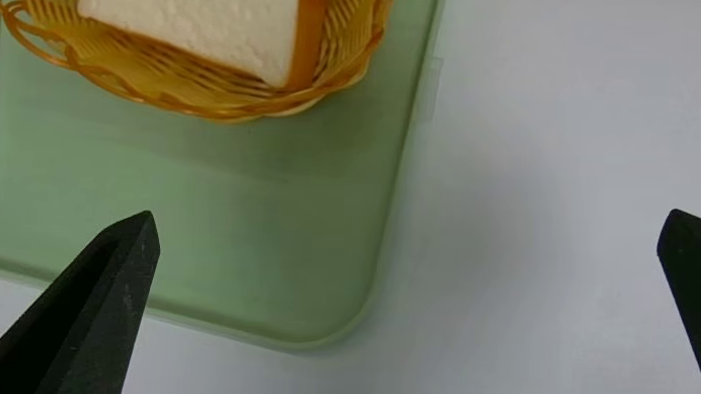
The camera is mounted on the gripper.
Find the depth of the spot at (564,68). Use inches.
Approximately 11.3 inches.
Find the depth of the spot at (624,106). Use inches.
Approximately 11.0 inches.
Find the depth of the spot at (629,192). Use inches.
Approximately 10.6 inches.
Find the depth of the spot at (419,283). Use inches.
Approximately 10.9 inches.
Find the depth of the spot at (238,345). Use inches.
Approximately 11.3 inches.
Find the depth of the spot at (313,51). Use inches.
Approximately 10.8 inches.
